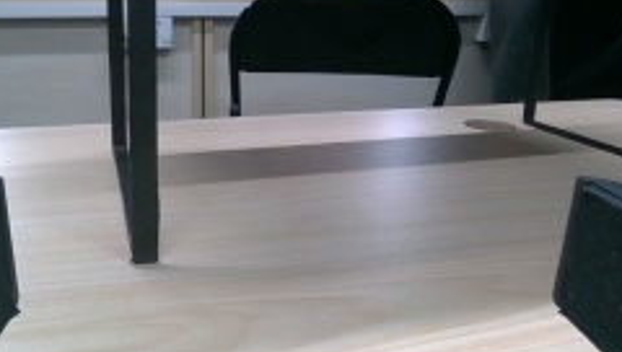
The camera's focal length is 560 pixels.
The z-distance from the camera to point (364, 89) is 162.9 cm.
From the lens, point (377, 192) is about 40.9 cm away.
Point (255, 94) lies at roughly 151.2 cm from the camera.
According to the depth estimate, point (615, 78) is 154.5 cm from the camera.
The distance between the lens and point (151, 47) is 19.0 cm.
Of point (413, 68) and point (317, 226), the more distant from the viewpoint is point (413, 68).
